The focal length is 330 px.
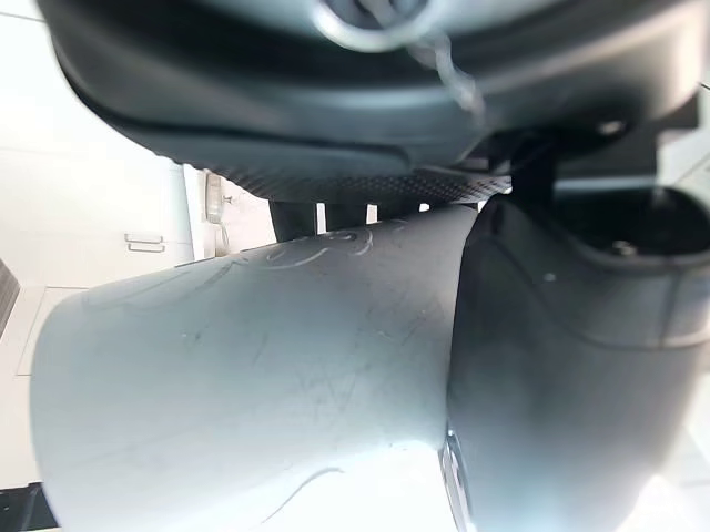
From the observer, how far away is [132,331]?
0.07 meters

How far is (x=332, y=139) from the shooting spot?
0.173 ft

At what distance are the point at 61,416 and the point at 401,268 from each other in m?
0.07

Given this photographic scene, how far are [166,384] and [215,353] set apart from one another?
0.034ft

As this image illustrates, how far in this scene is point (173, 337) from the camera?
7.0cm

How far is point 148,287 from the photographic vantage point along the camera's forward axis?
78 millimetres

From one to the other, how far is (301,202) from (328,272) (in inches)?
0.88

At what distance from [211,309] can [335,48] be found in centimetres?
5.6

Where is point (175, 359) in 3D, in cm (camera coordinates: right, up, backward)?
(-4.0, -1.6, -6.8)

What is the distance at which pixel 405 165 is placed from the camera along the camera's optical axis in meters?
0.06

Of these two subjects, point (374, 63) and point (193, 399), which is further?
point (193, 399)

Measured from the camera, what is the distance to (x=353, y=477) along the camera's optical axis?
68 mm

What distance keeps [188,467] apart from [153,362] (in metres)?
0.02

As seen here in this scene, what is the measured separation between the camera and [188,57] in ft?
0.14

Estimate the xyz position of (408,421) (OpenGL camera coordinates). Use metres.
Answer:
(0.008, -0.029, -0.070)

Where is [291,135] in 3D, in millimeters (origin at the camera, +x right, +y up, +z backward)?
(-12, 23, -53)

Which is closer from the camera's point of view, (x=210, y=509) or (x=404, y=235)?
(x=210, y=509)

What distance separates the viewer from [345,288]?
0.251ft

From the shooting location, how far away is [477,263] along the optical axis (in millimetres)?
60

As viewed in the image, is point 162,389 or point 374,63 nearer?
point 374,63
